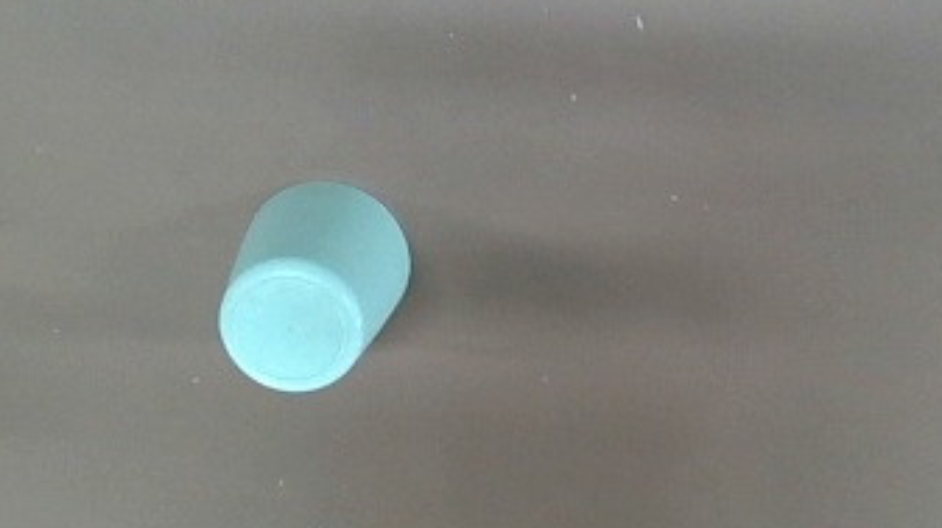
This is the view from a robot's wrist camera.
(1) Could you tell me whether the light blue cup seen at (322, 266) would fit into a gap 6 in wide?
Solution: yes
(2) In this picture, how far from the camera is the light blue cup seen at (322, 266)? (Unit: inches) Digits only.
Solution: 16.4
